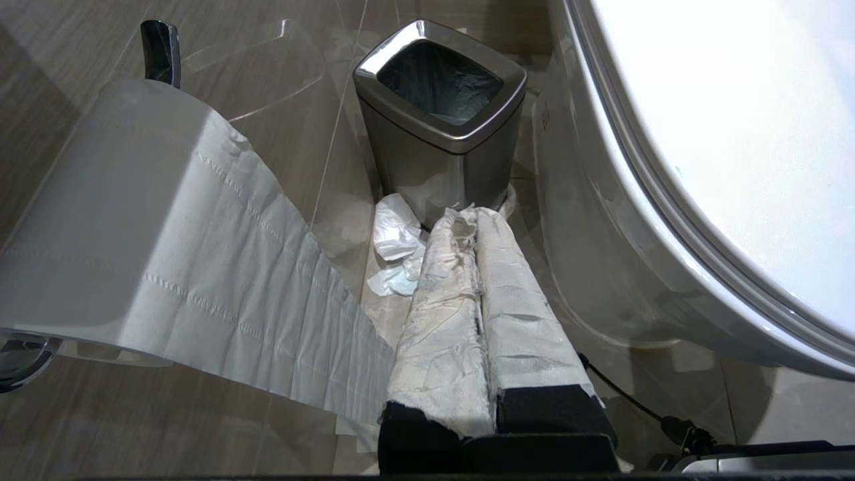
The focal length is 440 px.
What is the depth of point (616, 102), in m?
0.40
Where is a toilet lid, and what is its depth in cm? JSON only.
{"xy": [725, 75], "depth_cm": 38.0}
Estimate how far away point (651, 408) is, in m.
0.69
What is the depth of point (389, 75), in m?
0.66
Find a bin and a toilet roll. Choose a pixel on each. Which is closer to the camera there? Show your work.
Bin: pixel (441, 87), depth: about 72.2 cm
Toilet roll: pixel (164, 262), depth: about 15.5 cm
Compare the depths: 15.5 < 72.2
Closer to the camera: toilet roll
